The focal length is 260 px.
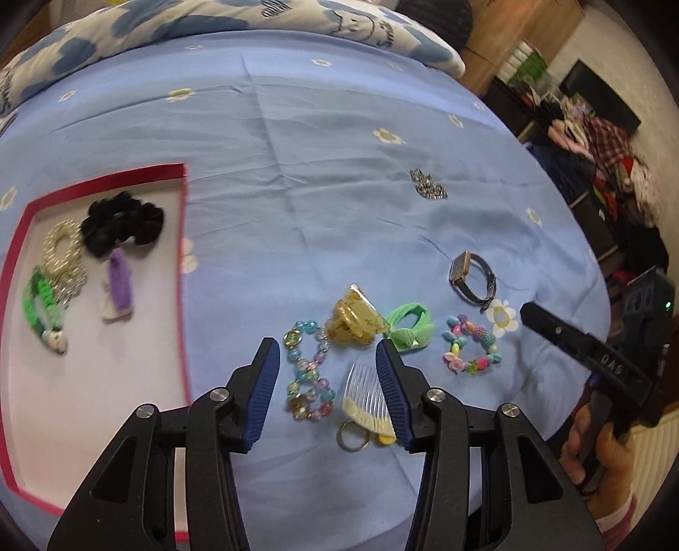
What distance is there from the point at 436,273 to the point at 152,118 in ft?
1.34

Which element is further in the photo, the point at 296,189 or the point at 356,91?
the point at 356,91

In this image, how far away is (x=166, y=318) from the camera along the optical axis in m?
0.16

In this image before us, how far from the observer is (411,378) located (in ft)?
0.29

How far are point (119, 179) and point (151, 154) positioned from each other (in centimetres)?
6.3

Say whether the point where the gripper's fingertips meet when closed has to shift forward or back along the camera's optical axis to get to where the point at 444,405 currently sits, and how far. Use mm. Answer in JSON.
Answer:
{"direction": "back", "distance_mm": 61}

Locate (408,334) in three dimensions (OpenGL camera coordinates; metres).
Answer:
(0.061, -0.041, -0.186)

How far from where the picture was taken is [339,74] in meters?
0.43

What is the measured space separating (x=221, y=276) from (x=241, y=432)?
0.474 feet

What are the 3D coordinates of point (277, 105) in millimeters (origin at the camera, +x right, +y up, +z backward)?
(-72, 250, -313)

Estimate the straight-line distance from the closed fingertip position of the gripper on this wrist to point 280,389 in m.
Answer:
0.06

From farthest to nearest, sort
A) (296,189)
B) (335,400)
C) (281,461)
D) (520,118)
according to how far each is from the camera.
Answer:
(520,118)
(296,189)
(335,400)
(281,461)

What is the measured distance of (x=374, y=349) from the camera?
0.19 metres

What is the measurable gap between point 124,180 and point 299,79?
0.36m

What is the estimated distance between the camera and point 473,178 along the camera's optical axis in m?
0.38

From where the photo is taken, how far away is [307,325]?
0.617 feet

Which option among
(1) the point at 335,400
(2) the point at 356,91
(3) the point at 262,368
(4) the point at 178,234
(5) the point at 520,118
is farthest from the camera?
(5) the point at 520,118

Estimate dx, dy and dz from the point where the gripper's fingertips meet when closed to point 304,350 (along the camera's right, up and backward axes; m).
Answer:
(-0.016, -0.016, -0.049)

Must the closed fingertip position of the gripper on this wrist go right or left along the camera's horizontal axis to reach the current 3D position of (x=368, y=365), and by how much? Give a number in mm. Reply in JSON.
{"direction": "right", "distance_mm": 31}

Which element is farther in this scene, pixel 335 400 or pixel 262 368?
pixel 335 400

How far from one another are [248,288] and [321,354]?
7.2cm

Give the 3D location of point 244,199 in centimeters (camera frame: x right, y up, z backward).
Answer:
(-7.7, 7.4, -22.8)

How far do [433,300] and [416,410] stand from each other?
0.17 m

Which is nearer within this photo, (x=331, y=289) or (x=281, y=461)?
(x=281, y=461)

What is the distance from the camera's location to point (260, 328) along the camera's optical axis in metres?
0.18

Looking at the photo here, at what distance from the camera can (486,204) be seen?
33.6 centimetres

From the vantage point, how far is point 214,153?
24.4cm
